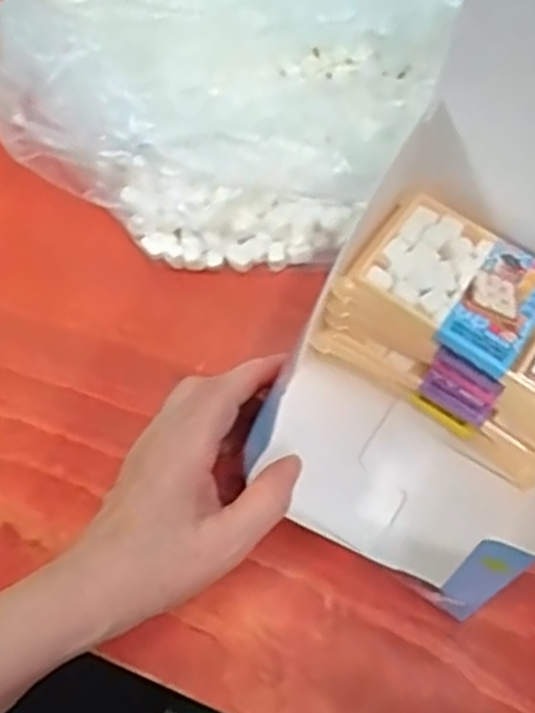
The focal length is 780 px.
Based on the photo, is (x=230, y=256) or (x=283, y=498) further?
(x=230, y=256)

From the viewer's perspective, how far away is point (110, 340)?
1.524 feet

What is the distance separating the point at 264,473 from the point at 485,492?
0.127m

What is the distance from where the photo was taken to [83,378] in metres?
0.451

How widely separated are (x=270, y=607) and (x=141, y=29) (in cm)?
33.8

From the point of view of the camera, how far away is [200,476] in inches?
14.60

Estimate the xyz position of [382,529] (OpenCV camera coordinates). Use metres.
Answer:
(0.061, 0.092, 0.420)

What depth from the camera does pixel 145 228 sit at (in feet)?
1.574

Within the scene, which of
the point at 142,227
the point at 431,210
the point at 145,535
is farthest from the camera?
the point at 142,227

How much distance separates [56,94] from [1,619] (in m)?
0.279

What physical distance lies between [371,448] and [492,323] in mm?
103

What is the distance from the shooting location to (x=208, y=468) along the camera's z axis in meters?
0.374

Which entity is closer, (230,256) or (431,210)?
(431,210)

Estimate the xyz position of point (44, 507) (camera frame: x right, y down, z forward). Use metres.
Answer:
(-0.123, 0.083, 0.425)

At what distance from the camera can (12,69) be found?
43.9 cm

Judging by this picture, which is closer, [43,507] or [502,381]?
[502,381]

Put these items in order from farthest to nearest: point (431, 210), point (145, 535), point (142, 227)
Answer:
point (142, 227)
point (431, 210)
point (145, 535)

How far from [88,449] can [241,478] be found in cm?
10.2

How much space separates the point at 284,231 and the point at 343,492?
16.5cm

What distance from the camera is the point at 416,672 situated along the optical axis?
393mm

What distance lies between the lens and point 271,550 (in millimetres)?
416

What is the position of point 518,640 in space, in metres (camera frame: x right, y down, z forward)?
(0.126, 0.143, 0.400)

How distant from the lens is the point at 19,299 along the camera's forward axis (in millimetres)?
482
